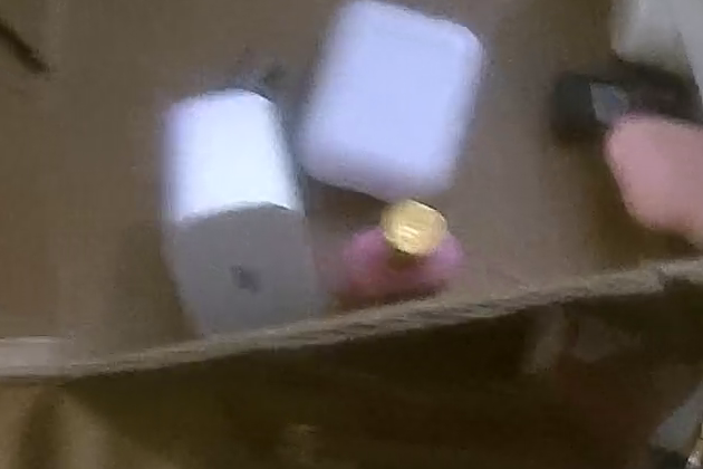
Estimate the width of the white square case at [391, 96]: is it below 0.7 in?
No.

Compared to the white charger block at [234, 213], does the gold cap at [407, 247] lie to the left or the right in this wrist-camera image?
right

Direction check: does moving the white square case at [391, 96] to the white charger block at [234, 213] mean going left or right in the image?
left

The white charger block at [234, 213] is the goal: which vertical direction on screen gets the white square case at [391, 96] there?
down

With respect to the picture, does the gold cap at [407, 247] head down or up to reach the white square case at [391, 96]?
up

